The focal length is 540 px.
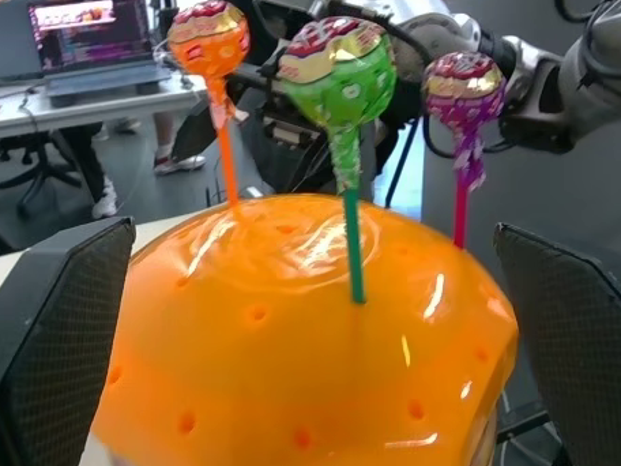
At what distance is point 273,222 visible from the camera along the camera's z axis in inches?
7.92

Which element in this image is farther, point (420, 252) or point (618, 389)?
point (420, 252)

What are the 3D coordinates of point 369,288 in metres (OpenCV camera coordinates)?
(0.017, 0.016, 0.163)

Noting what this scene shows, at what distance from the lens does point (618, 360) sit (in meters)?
0.071

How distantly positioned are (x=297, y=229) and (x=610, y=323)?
0.132 m

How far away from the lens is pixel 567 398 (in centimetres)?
8.4

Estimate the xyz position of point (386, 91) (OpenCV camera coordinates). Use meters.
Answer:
(0.019, -0.036, 0.136)

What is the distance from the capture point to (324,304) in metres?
0.157

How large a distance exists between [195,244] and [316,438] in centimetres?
8.5

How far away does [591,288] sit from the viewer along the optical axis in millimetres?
75

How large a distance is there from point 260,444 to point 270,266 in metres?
0.057

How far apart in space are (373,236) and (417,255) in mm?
17

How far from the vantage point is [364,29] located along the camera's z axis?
0.439 feet

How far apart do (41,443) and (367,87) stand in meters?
0.102

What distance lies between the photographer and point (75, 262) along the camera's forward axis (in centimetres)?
7.4

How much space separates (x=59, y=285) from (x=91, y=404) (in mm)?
21

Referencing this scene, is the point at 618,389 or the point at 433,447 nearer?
the point at 618,389

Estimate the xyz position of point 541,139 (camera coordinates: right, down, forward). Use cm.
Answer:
(16.7, -6.8, 39.6)

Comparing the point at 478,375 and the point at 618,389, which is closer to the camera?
the point at 618,389

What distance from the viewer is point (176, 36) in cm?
19.6

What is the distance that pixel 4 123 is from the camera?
1.270m
